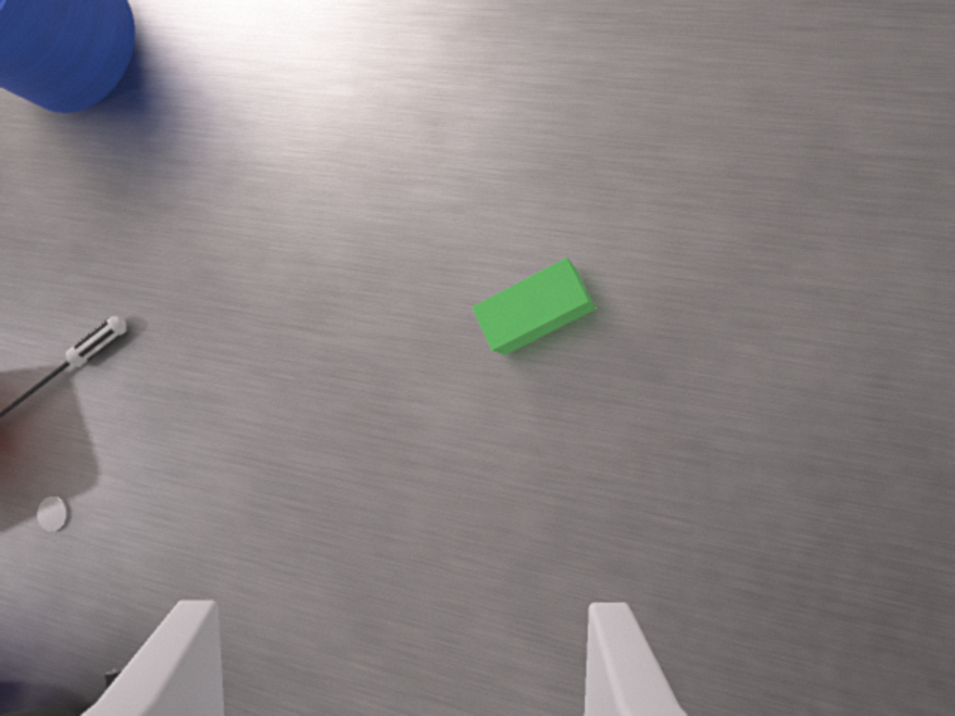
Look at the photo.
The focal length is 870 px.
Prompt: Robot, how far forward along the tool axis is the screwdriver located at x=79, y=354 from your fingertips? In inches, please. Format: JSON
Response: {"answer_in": 14.1}

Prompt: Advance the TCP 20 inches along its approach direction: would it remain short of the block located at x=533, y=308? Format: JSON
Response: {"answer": false}

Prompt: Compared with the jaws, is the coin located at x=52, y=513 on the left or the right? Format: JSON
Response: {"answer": "left"}

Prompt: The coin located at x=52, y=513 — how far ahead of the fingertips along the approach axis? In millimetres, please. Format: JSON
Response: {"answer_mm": 345}

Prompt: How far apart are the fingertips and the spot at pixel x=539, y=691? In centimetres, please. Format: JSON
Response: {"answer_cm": 29.8}

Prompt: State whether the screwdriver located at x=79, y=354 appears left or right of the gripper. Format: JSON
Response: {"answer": "left"}

